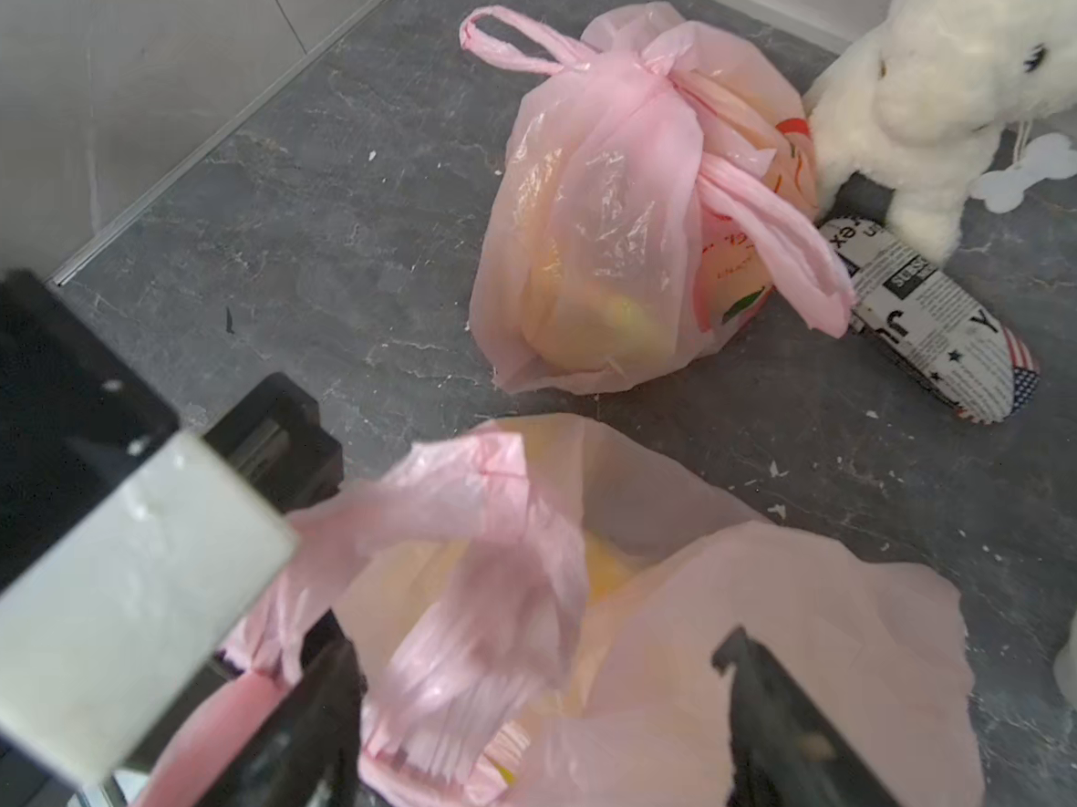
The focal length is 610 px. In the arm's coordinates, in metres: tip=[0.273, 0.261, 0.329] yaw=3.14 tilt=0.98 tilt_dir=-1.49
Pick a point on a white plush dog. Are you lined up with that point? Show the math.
White plush dog: at (996, 46)
Going straight down, the gripper lands at: (623, 683)
Gap right in the picture ≈ 0.197 m
Gap up in the picture ≈ 0.249 m
Picture right, in the arm's axes = (cos(yaw), sin(yaw)) = (cos(3.14), sin(3.14)) = (-1.000, 0.002)
Picture up, in the arm's axes = (-sin(yaw), cos(yaw)) = (-0.002, -1.000)
Move = gap right × picture right + gap up × picture up = 0.197 × (-1.000, 0.002) + 0.249 × (-0.002, -1.000) = (-0.197, -0.249) m
Target = tip + move = (0.273, 0.261) + (-0.197, -0.249) = (0.076, 0.012) m
Distance to move = √((-0.197)² + (-0.249)²) = 0.318 m
Lined up (within 0.02 m)? 0.318 ≥ 0.02, so no
